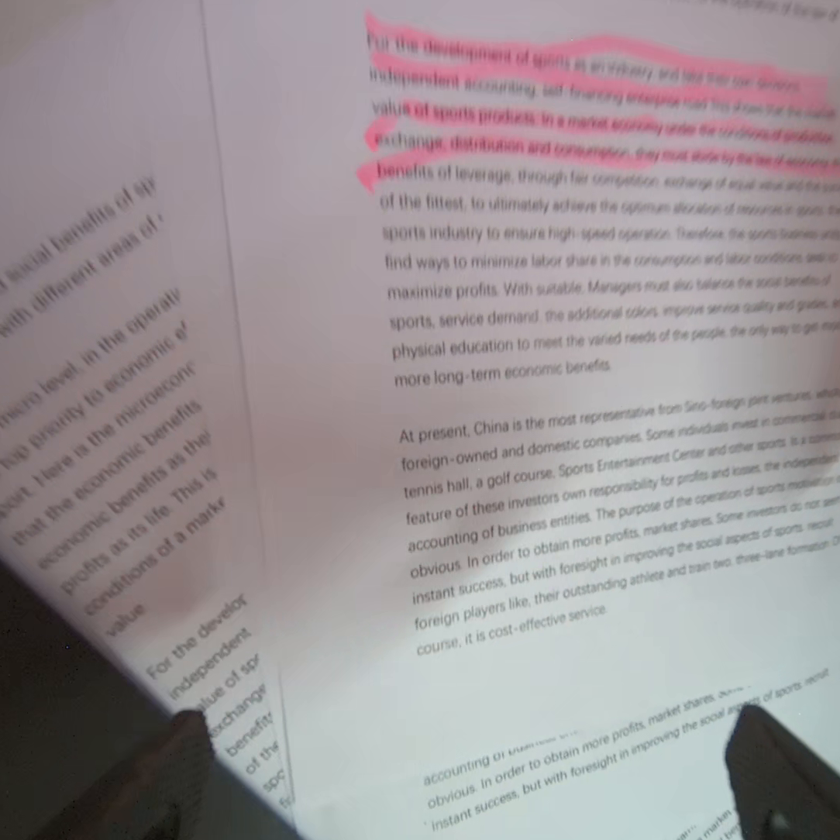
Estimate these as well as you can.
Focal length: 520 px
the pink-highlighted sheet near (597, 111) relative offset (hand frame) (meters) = right: 0.038, then up: 0.100, then forward: 0.094
